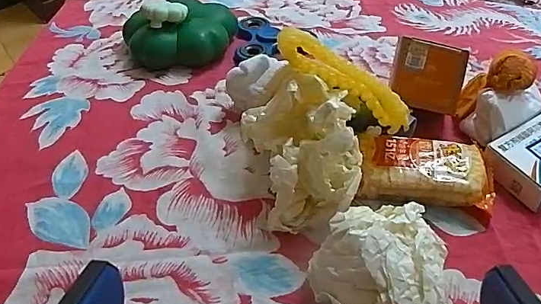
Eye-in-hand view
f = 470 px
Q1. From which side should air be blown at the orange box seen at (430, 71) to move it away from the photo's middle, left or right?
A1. left

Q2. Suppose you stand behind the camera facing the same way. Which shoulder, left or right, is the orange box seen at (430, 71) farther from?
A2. left

